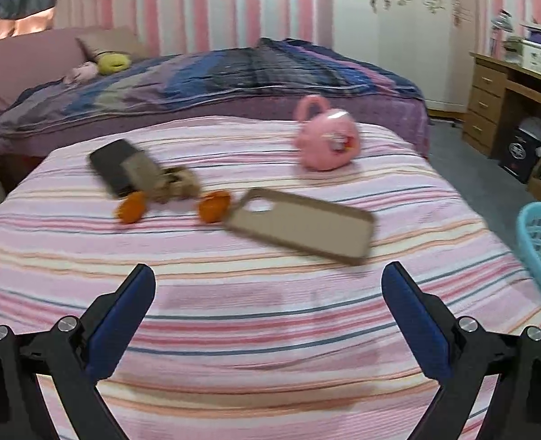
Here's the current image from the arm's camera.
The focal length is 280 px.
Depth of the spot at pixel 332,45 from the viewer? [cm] Approximately 192.6 cm.
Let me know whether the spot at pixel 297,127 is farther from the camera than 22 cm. yes
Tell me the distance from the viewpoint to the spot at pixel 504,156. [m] That's 1.447 m.
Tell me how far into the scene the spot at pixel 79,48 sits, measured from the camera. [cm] About 166.0 cm from the camera.
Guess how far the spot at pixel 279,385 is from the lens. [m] Estimated at 0.155 m.
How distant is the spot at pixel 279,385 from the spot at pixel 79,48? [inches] Roughly 108.2 in in a straight line.
